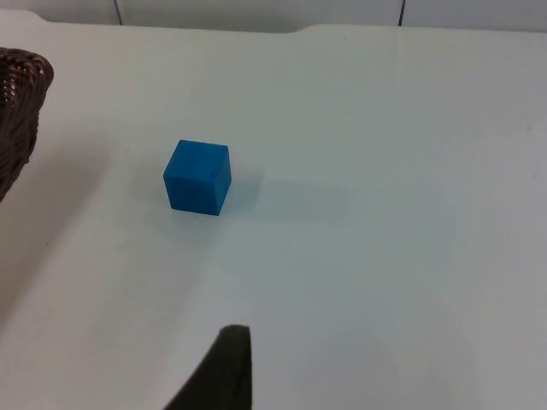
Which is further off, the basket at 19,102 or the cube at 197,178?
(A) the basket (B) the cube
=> B
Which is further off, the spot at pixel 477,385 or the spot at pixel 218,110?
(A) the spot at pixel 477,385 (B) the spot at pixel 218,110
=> B
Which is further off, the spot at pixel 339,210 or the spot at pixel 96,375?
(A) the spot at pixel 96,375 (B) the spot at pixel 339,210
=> B
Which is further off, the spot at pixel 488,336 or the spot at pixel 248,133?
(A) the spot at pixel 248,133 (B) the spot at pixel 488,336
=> A
